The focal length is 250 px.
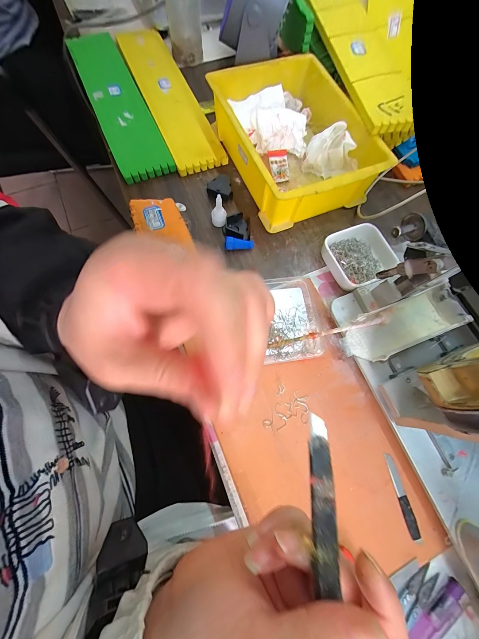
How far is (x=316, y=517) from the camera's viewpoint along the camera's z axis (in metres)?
0.119

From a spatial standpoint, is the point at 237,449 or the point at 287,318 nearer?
the point at 237,449

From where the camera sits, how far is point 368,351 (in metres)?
0.290

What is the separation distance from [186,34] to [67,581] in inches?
28.20

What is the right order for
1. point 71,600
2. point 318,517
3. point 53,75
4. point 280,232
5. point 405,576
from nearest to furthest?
point 318,517 < point 71,600 < point 405,576 < point 280,232 < point 53,75

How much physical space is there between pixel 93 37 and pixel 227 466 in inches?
29.89

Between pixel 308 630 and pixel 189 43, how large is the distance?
2.353ft

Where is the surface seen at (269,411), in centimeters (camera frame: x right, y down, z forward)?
(3.5, 10.5, 28.3)

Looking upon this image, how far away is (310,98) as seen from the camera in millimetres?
408

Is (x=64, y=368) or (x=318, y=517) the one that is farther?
(x=64, y=368)

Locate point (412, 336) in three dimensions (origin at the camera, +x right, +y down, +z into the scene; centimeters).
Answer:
(20.9, 2.0, 29.8)

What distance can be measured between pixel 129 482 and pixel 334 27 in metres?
0.719

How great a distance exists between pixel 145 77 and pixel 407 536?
31.20 inches

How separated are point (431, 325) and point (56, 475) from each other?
401 mm

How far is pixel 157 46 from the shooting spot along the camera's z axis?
482mm

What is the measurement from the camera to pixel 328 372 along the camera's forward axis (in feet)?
0.987

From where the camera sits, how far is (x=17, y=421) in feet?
0.555

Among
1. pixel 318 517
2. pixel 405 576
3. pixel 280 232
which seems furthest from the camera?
pixel 280 232

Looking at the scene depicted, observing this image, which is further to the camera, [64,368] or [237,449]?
[237,449]

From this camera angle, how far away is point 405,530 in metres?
0.252

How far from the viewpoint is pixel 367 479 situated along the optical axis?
10.40 inches

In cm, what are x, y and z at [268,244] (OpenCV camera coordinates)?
(4.2, -10.8, 35.7)

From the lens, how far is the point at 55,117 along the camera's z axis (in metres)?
0.572
